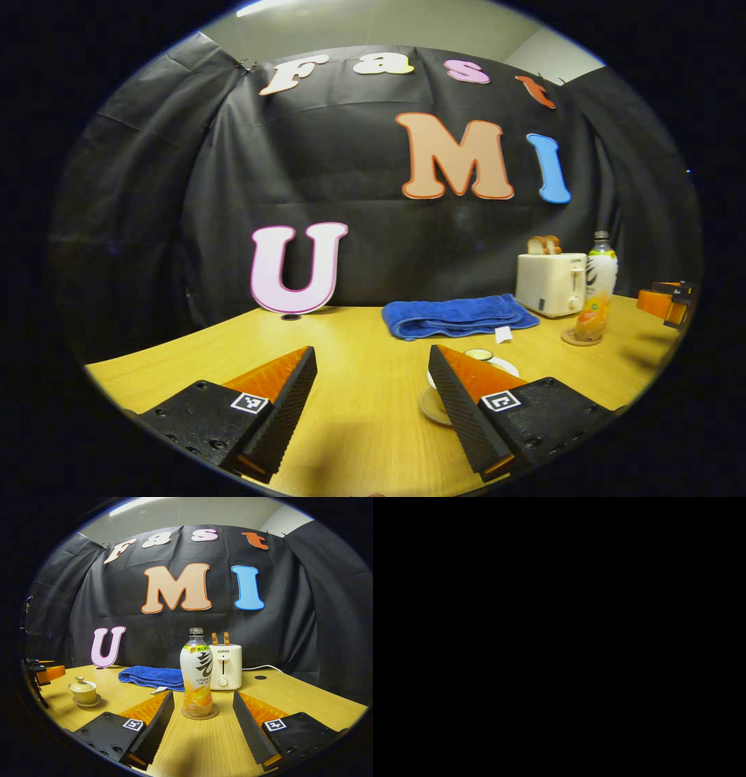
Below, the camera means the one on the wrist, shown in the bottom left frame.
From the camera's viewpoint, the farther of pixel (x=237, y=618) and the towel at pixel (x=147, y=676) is pixel (x=237, y=618).
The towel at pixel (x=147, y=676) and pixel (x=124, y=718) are 46.9 cm apart.
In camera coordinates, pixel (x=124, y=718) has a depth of 7.0 cm.
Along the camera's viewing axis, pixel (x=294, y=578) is 50.1 cm out.
